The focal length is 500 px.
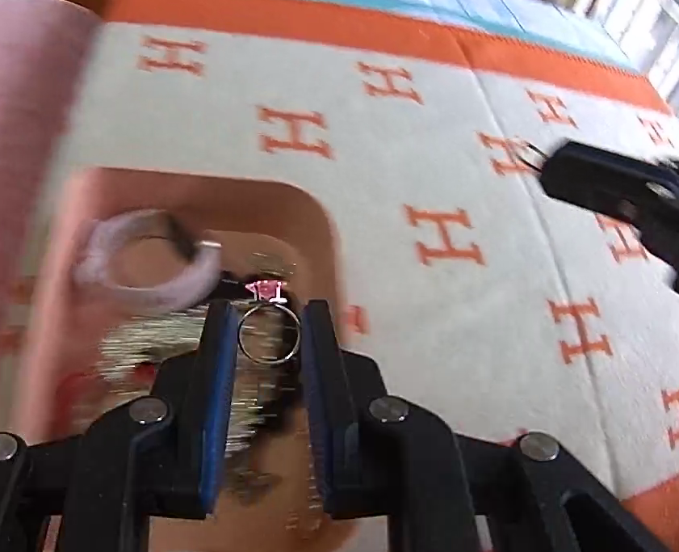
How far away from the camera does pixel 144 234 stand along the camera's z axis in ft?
0.805

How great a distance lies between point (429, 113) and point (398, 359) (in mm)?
206

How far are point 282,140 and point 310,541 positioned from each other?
0.785ft

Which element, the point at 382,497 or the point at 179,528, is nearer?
the point at 382,497

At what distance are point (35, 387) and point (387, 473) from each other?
15.8 cm

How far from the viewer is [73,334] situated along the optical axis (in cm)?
21.1

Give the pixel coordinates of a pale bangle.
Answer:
[143,266]

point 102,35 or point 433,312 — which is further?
point 102,35

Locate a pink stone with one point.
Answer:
[267,289]

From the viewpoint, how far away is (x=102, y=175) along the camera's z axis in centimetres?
21.5

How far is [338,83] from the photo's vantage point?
361 millimetres

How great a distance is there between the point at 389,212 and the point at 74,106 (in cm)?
22.0

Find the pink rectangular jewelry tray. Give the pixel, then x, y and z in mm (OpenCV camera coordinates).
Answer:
(324,229), at (-7, -22, 236)

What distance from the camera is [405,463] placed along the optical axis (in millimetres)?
75

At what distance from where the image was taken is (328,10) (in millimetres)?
416

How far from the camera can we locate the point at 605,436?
26.6 cm

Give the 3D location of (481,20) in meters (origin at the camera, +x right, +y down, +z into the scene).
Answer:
(0.171, -0.279, 0.494)

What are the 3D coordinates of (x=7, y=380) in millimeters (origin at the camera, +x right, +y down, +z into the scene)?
(-153, 58, 194)

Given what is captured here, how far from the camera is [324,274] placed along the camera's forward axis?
0.777ft
